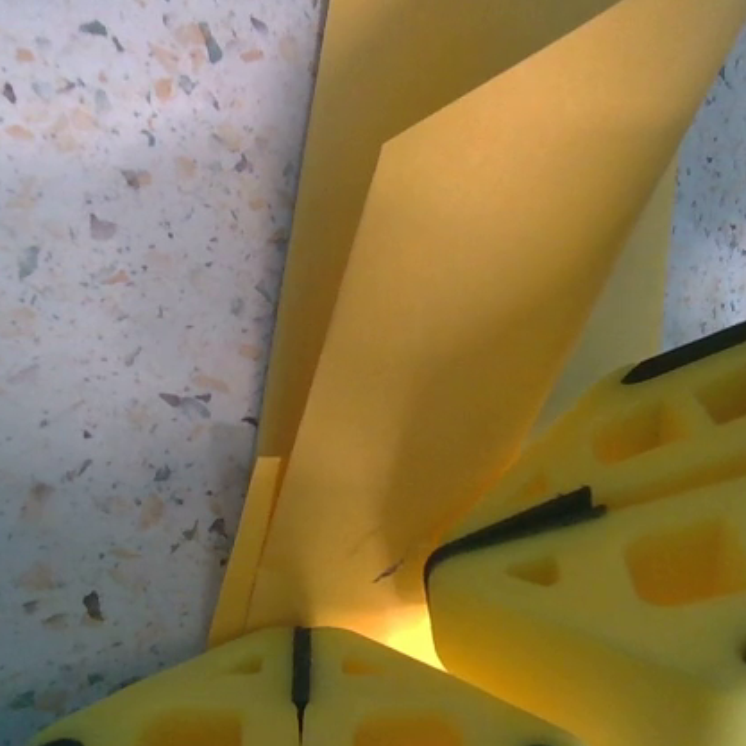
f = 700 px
What horizontal-and-vertical displacement aligns the gripper with the paper at pixel (496, 129) (cm)?
Answer:
2.1 cm to the right and 6.6 cm up
how far do I still have to push forward to be even with the paper at pixel (496, 129)
[cm]
Answer:
about 1.4 cm
